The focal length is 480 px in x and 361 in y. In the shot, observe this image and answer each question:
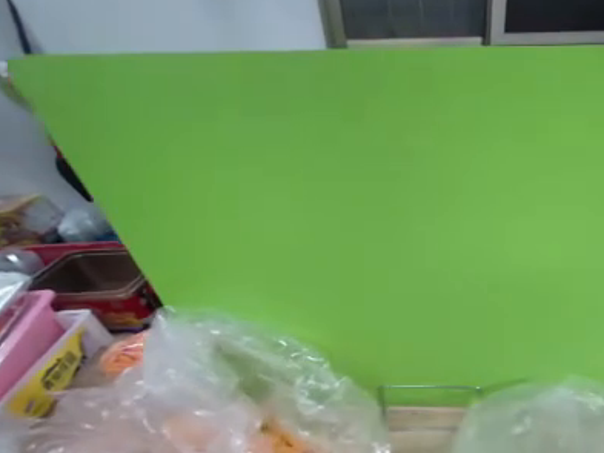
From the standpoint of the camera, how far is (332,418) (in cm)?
49.9

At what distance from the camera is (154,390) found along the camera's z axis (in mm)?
531

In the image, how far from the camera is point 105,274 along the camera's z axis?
118.4 cm

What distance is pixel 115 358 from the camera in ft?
2.685

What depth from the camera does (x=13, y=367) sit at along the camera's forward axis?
83.1 centimetres

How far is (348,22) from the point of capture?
184.1cm

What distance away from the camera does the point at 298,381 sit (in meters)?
0.564
